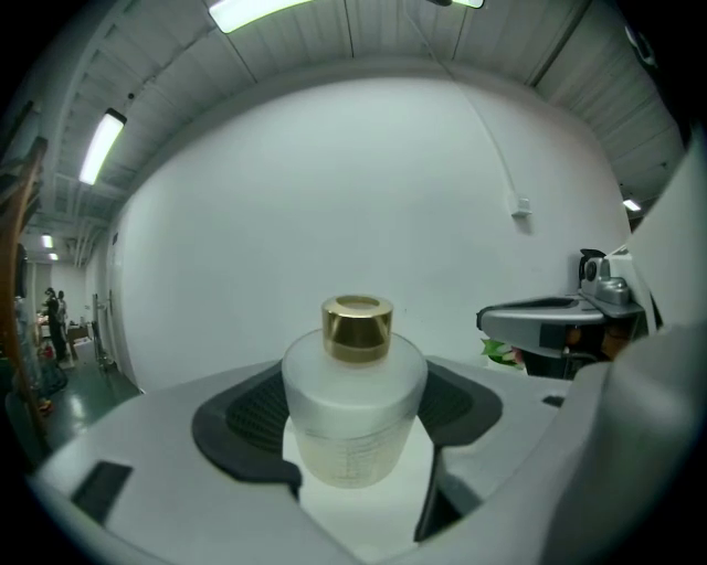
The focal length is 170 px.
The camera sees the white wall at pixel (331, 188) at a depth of 0.579 m.
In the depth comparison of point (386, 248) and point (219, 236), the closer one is point (386, 248).
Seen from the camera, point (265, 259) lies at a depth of 0.606 m.
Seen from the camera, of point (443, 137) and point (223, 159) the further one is point (223, 159).
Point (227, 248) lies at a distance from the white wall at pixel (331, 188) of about 0.527 m.
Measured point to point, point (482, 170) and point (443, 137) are 0.217 m apart.
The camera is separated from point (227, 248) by 0.633 m.
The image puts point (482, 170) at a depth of 0.510 m.
